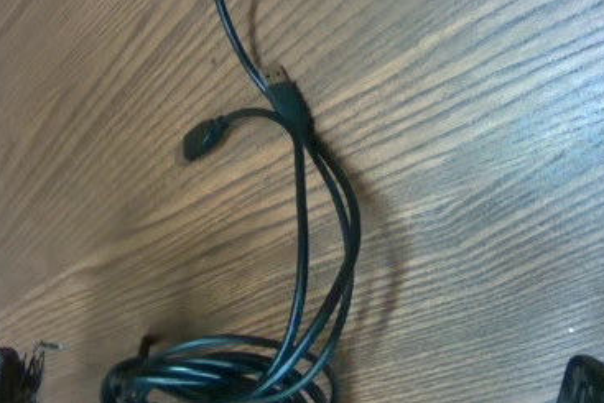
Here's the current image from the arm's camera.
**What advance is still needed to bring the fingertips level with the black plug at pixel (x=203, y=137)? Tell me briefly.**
Estimated 22.7 cm.

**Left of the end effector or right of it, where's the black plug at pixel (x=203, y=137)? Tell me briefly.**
My answer: left.

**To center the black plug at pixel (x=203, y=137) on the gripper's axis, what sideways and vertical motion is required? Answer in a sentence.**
Shift 6.1 cm to the left and 3.5 cm down.

